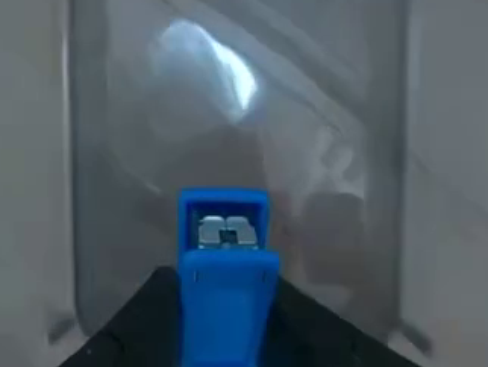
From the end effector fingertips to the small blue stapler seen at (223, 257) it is 0.03 meters.
